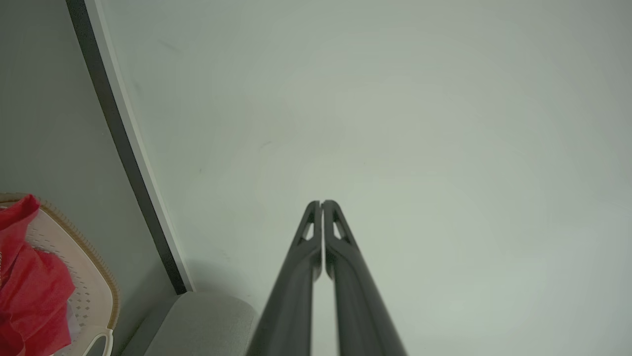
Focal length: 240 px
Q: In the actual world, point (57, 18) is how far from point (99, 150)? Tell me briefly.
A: Looks like 0.240 m.
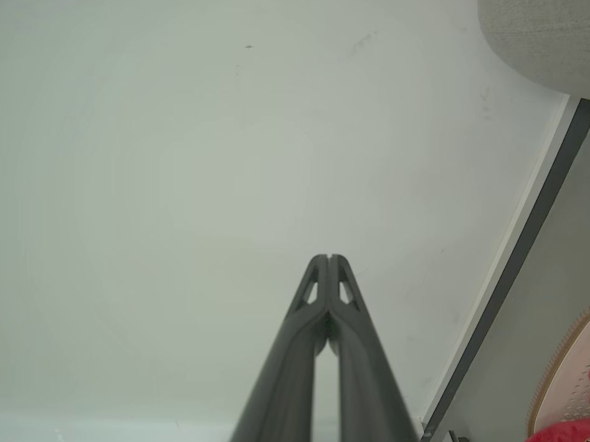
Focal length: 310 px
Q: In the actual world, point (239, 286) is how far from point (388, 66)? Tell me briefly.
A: Looks like 0.491 m.
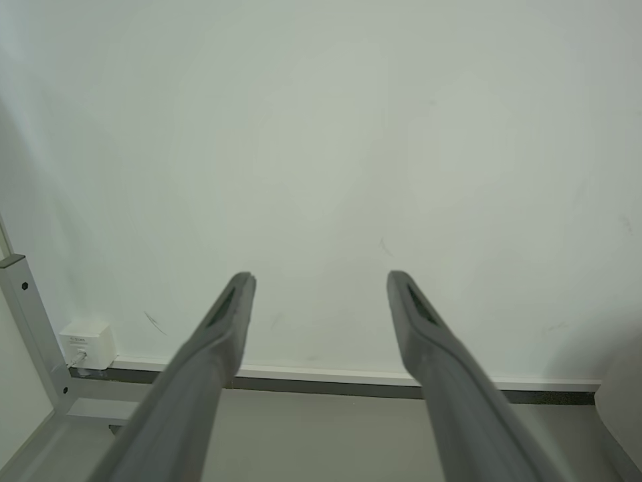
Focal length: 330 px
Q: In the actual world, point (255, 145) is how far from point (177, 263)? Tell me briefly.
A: Looks like 0.249 m.
